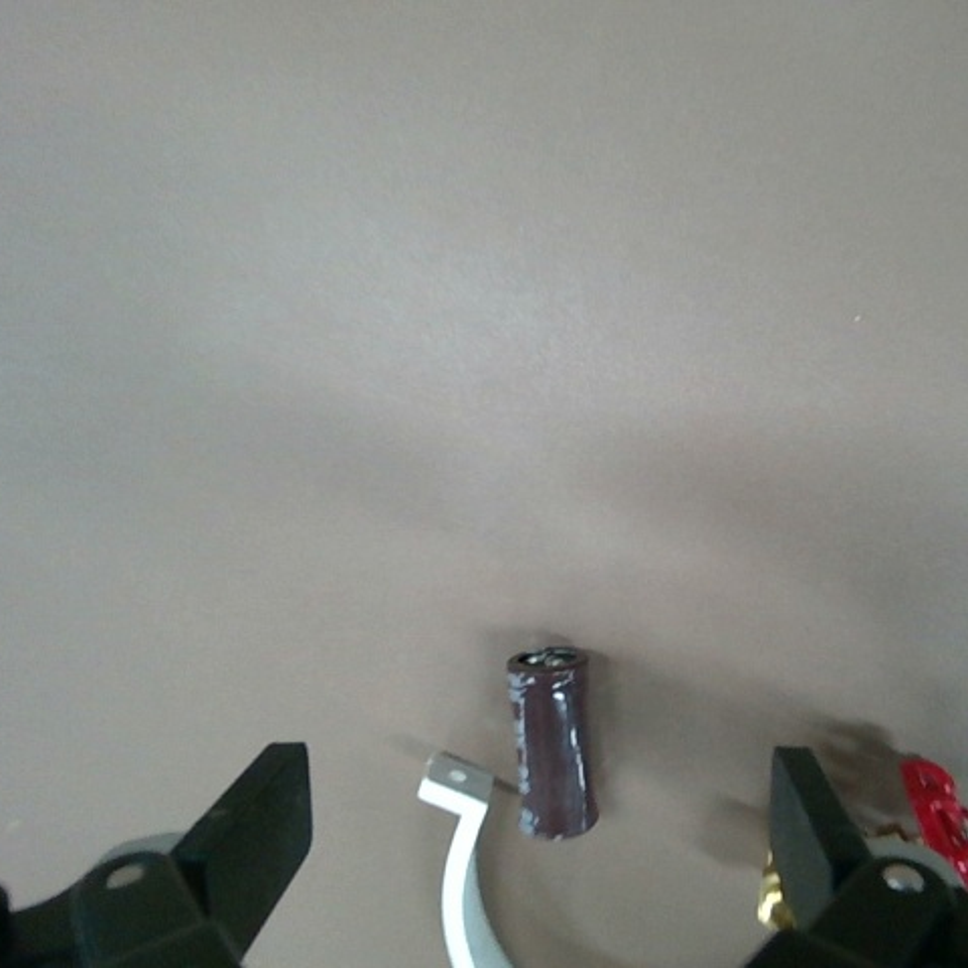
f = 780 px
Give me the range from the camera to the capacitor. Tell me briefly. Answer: The range from the camera to the capacitor is 270 mm.
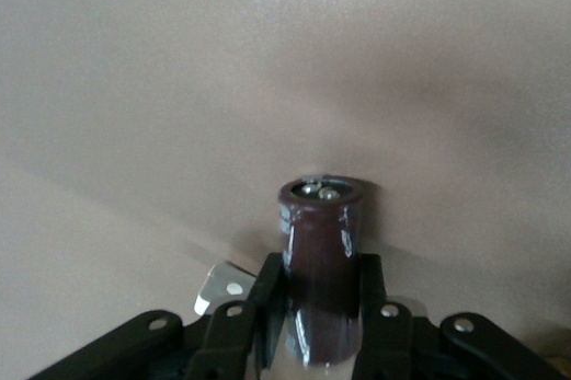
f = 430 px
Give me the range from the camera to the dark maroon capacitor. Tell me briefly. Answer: The range from the camera to the dark maroon capacitor is 140 mm.
